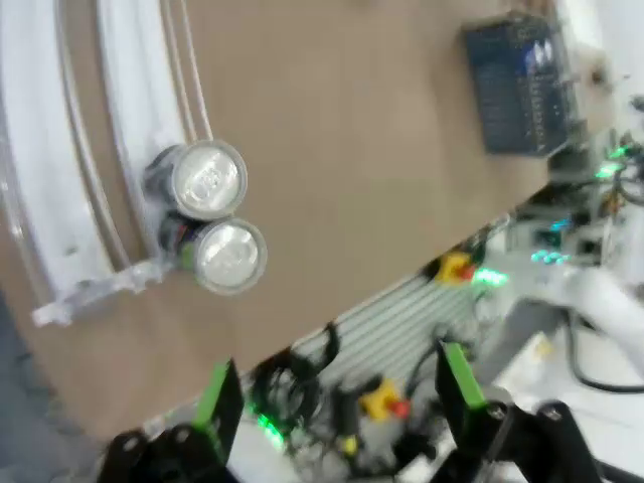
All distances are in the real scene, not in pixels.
Straight-line distance, pixel <98, 469> to pixel <446, 101>: 1.730 m.
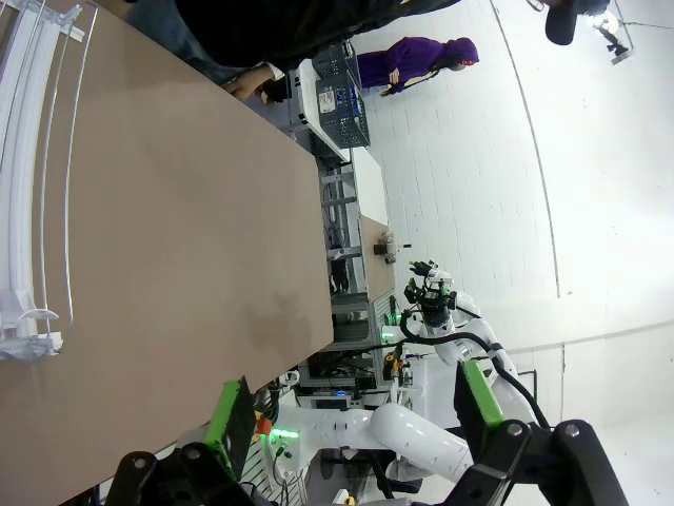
Straight-line distance, pixel <367, 353> to pixel <300, 271>: 1.964 m.
